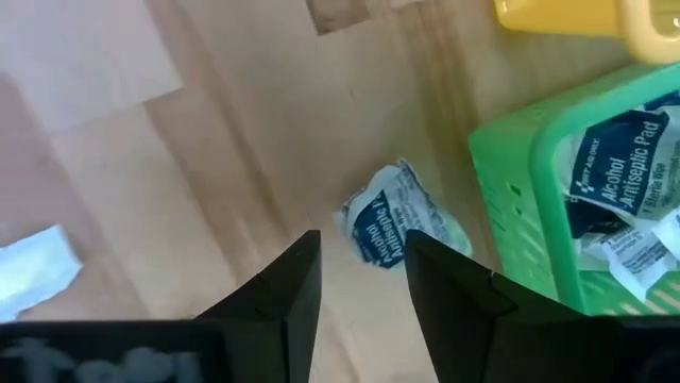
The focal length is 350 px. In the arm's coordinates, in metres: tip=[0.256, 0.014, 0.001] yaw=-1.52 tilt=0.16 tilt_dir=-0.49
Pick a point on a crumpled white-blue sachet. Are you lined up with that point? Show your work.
Crumpled white-blue sachet: pixel (398, 226)
Where the gripper would land: (369, 245)
Error right in the picture ≈ 0.010 m
Error up in the picture ≈ 0.005 m
Picture right, in the arm's axes = (cos(yaw), sin(yaw)) = (cos(-1.52), sin(-1.52)) = (0.051, -0.999)
Picture up, in the arm's axes = (-sin(yaw), cos(yaw)) = (0.999, 0.051)
Move = error right * picture right + error up * picture up = 0.010 * (0.051, -0.999) + 0.005 * (0.999, 0.051) = (0.006, -0.010) m
Target = tip + move = (0.256, 0.014) + (0.006, -0.010) = (0.262, 0.004) m
Distance to move = sqrt(0.006^2 + (-0.010)^2) = 0.012 m
Lined up (within 0.02 m)? 0.012 < 0.02, so yes
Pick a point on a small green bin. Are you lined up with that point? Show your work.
Small green bin: pixel (510, 197)
Where the gripper would land: (369, 245)
Error right in the picture ≈ 0.036 m
Error up in the picture ≈ 0.020 m
Picture right, in the arm's axes = (cos(yaw), sin(yaw)) = (cos(-1.52), sin(-1.52)) = (0.051, -0.999)
Picture up, in the arm's axes = (-sin(yaw), cos(yaw)) = (0.999, 0.051)
Move = error right * picture right + error up * picture up = 0.036 * (0.051, -0.999) + 0.020 * (0.999, 0.051) = (0.022, -0.035) m
Target = tip + move = (0.256, 0.014) + (0.022, -0.035) = (0.278, -0.021) m
Distance to move = sqrt(0.022^2 + (-0.035)^2) = 0.041 m
Lined up (within 0.02 m)? 0.041 >= 0.02, so no
